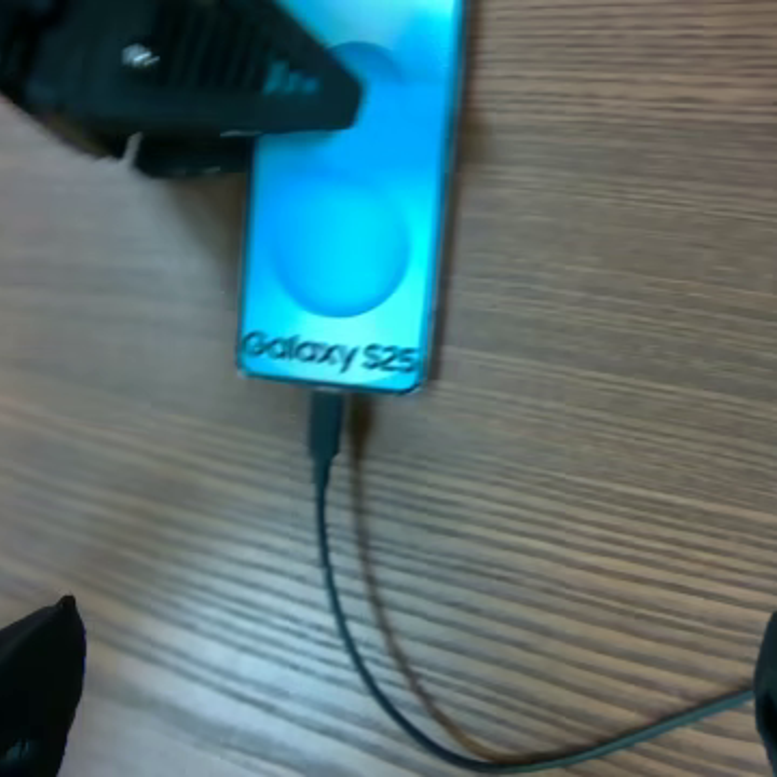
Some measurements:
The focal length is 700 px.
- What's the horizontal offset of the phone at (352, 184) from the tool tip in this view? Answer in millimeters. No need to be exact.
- 26 mm to the left, more or less.
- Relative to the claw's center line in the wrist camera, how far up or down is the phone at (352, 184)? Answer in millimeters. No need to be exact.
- Go 33 mm up.
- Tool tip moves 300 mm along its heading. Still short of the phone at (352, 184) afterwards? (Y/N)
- N
